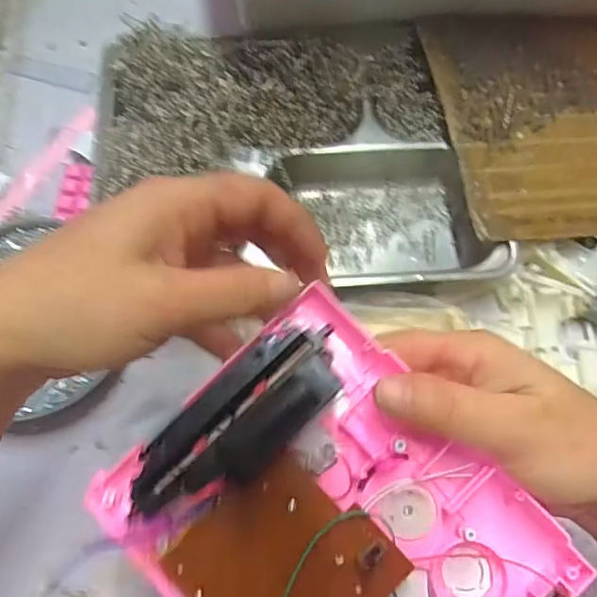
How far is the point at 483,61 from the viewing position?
415 mm

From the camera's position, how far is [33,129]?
1.434ft

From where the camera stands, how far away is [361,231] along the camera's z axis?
0.404 m

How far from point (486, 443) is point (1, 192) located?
382 mm

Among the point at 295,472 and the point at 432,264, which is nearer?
the point at 295,472

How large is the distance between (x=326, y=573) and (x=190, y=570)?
55mm

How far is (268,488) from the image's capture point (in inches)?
8.89

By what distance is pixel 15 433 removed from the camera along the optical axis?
349 millimetres

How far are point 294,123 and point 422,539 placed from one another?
27.5cm

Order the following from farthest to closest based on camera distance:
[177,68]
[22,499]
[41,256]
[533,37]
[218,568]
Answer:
[533,37] > [177,68] > [22,499] > [218,568] > [41,256]

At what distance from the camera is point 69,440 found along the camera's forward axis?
35.1 centimetres

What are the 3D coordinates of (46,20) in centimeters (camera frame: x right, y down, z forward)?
(-21.7, -24.0, 47.2)

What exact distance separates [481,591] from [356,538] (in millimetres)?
59

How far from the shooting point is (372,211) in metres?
0.412

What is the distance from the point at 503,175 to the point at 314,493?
261 millimetres

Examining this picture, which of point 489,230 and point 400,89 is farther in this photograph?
point 400,89

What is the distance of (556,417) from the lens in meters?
0.213

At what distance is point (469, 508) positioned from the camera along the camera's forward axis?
0.232 m

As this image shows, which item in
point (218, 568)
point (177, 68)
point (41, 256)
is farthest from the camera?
point (177, 68)

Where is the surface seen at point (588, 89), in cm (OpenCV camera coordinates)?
(22.2, -16.0, 41.9)

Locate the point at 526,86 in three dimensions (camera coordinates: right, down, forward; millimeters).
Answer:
(170, -158, 409)

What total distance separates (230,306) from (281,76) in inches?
10.24
